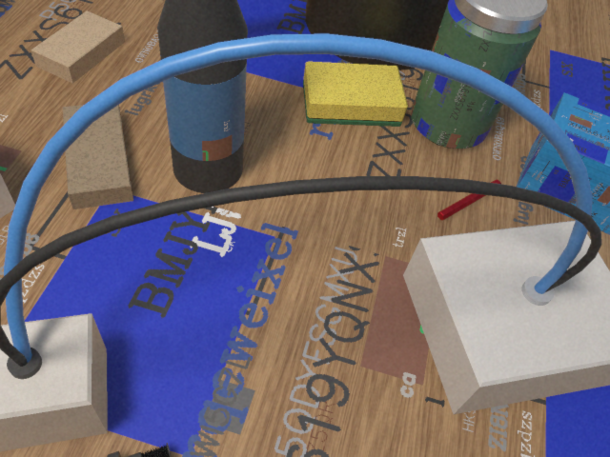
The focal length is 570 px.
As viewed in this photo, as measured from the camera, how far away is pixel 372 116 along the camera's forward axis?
0.54 meters

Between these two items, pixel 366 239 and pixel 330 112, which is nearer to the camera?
pixel 366 239

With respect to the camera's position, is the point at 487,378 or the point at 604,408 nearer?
the point at 487,378

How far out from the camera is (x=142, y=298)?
0.41 meters

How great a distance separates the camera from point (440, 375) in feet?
1.30

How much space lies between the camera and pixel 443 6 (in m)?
0.55

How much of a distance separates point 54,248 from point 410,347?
0.27 meters

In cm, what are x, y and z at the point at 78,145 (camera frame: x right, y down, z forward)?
(-18.5, -6.8, 46.4)

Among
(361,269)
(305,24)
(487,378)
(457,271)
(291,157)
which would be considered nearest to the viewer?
(487,378)

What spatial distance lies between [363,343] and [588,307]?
154 mm

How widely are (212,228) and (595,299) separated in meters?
0.28

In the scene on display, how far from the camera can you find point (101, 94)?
0.24 m

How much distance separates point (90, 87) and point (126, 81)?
1.085 feet

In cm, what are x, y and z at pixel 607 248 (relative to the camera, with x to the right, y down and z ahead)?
(26.0, 1.8, 48.8)

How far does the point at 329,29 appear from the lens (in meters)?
0.59

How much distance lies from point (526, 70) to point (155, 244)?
44.7cm

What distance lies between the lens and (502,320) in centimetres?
37.1

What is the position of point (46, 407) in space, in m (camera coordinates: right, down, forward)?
(-0.139, 0.096, 0.305)

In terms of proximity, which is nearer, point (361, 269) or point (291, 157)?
point (361, 269)

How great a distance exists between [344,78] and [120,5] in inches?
10.57

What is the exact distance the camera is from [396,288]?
0.44 m

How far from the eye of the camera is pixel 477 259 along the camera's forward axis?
0.40 meters

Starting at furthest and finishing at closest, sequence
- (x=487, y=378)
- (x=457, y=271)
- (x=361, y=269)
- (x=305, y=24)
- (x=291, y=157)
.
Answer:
(x=305, y=24) > (x=291, y=157) > (x=361, y=269) > (x=457, y=271) > (x=487, y=378)
